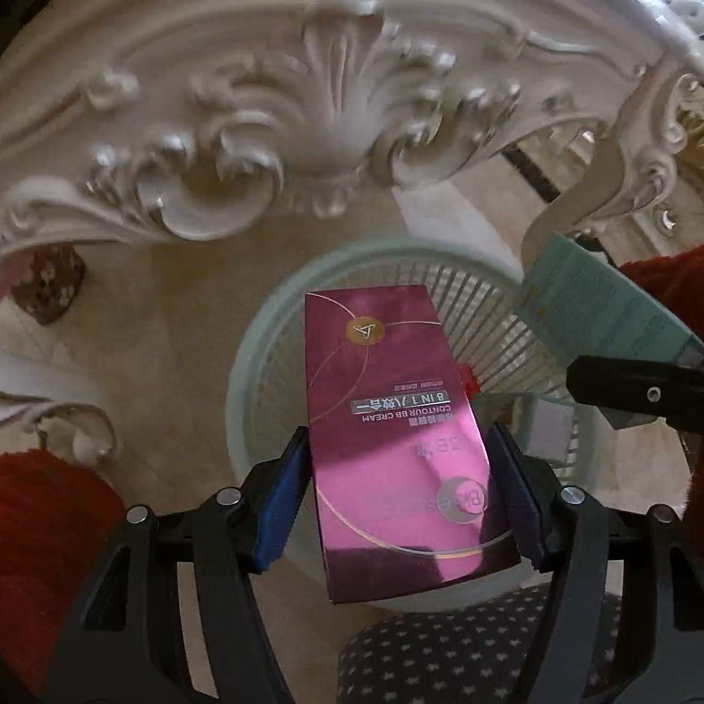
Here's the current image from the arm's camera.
8.3 centimeters: is the shiny pink BB cream box wider than that? Yes or no?
no
How far does the camera sit from the ornate white carved table apron?
roughly 11.8 centimeters
Say which is more distant from the camera: the pale green slatted waste basket or the shiny pink BB cream box.
the pale green slatted waste basket
